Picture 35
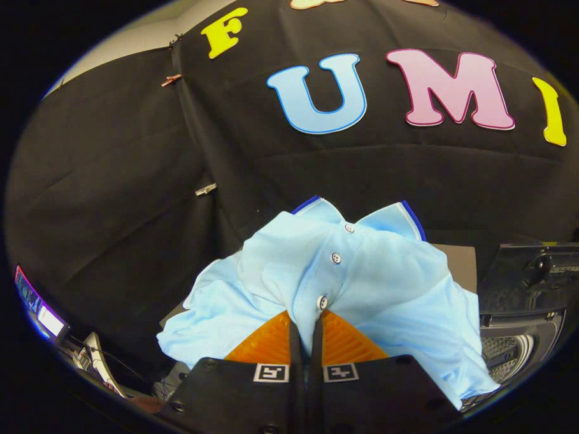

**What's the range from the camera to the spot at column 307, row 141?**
approx. 26.7 inches

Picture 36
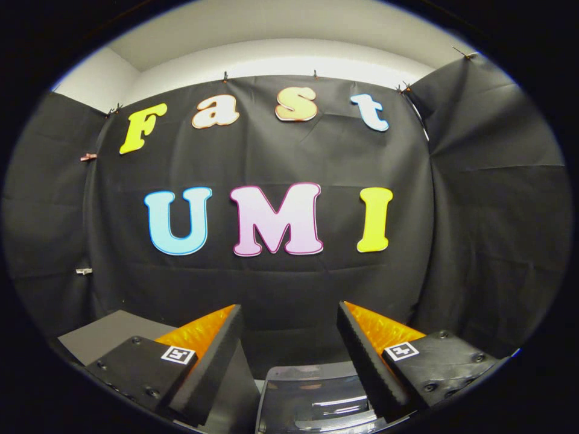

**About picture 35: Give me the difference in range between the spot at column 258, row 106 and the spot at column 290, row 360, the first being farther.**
approx. 23.1 inches

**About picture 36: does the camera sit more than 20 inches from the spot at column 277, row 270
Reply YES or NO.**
YES

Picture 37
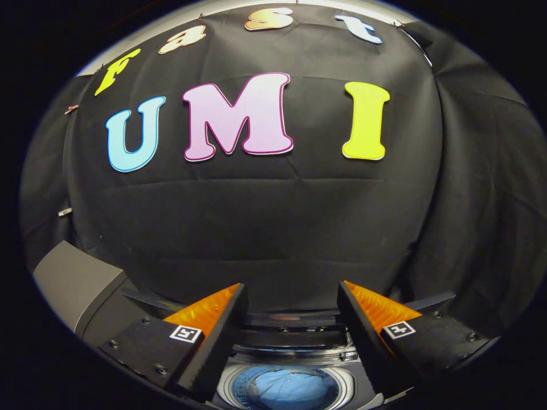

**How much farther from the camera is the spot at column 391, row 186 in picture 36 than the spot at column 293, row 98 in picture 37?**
11.8 inches

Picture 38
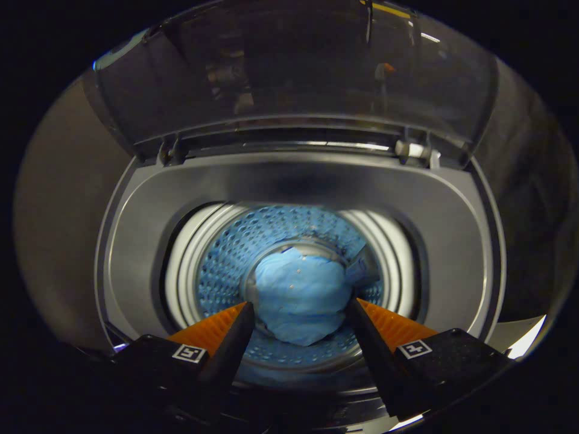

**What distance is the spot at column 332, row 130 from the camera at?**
approx. 5.6 inches

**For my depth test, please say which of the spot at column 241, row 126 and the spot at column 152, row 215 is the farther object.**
the spot at column 152, row 215

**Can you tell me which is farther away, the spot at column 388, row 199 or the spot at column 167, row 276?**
the spot at column 167, row 276

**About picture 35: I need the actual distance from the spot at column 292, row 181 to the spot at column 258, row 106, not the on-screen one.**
approx. 14.3 inches

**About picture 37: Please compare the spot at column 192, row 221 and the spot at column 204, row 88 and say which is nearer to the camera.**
the spot at column 204, row 88

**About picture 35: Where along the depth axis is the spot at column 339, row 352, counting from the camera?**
approx. 3.2 inches

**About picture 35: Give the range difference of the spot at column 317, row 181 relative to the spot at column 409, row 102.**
approx. 12.4 inches

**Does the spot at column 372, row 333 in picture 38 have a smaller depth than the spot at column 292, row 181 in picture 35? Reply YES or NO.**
YES

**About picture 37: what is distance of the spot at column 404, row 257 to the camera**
approx. 24.8 inches

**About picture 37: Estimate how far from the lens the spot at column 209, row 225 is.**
approx. 24.4 inches

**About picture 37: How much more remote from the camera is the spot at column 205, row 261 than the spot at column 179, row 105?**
approx. 7.3 inches

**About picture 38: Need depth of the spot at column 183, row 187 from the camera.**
approx. 7.2 inches

